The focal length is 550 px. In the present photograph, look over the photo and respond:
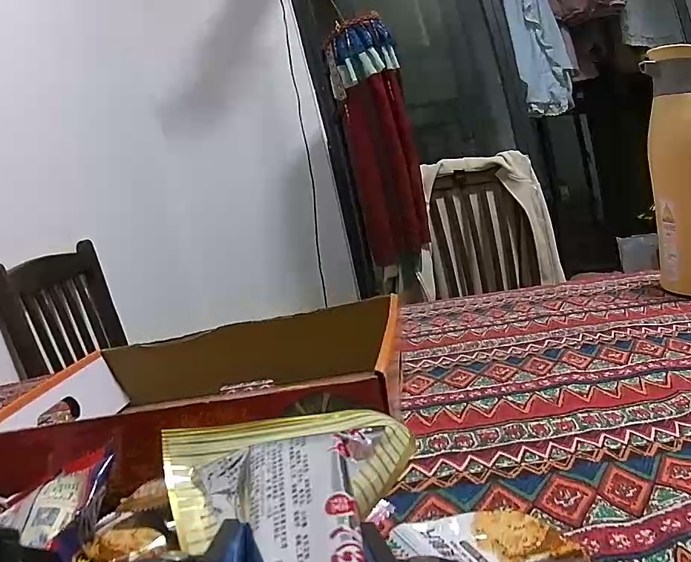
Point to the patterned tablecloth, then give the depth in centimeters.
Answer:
[669, 433], 29.8 centimeters

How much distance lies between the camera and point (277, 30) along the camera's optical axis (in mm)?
1971

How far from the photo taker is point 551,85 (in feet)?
7.887

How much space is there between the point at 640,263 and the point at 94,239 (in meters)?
3.378

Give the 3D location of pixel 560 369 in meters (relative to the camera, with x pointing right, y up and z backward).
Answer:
(0.183, -0.068, -0.439)

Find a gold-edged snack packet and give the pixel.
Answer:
(298, 500)

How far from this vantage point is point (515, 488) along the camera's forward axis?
0.278m

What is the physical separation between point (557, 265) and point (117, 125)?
4.844 feet

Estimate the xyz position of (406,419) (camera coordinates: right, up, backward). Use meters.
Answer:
(0.046, -0.102, -0.400)

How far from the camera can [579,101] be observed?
3.294 metres

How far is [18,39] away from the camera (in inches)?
46.49

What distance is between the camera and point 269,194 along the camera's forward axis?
6.767 feet

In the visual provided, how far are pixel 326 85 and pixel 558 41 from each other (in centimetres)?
141.2

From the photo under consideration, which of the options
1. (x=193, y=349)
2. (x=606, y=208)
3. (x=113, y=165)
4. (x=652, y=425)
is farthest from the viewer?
(x=606, y=208)

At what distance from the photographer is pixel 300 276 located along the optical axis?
6.902ft

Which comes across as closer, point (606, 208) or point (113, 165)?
point (113, 165)

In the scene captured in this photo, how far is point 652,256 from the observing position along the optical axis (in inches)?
134.47

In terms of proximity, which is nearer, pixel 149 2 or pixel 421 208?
pixel 421 208

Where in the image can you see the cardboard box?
(224, 381)

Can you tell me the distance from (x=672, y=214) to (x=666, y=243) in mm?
39
